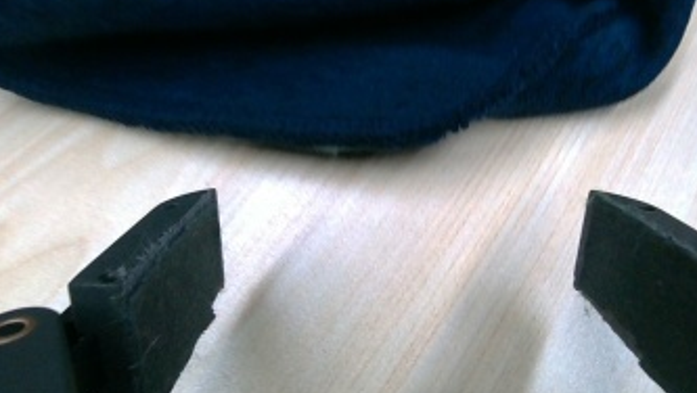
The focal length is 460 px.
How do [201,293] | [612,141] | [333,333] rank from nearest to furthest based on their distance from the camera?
[201,293] → [333,333] → [612,141]

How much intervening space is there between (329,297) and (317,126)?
46 mm

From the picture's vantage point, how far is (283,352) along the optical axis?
4.36 inches

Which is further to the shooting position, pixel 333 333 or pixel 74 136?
pixel 74 136

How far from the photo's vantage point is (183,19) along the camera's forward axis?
0.118 m

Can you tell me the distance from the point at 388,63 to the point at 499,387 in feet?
0.297

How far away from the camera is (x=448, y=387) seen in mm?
107

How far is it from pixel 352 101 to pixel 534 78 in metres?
0.052

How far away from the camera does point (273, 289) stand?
0.117 metres

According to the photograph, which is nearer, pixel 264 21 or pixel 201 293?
pixel 201 293

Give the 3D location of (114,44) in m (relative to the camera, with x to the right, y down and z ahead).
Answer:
(-0.071, -0.046, 0.137)

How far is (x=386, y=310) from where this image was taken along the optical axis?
0.376 feet

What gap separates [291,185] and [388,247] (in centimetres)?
3.3

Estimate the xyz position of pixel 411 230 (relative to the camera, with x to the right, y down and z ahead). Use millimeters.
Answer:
(17, 9, 123)

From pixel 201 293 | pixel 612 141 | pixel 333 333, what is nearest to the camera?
pixel 201 293

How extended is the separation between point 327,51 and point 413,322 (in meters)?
0.081

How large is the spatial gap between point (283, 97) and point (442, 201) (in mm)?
54

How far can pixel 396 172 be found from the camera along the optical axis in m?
0.131

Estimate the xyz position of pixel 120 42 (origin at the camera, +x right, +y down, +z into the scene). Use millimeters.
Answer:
(-69, -47, 137)

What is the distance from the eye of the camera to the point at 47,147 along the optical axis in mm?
136

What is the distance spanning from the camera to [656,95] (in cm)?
14.1

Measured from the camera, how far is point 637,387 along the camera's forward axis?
0.106 metres

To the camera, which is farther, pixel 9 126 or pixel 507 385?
pixel 9 126
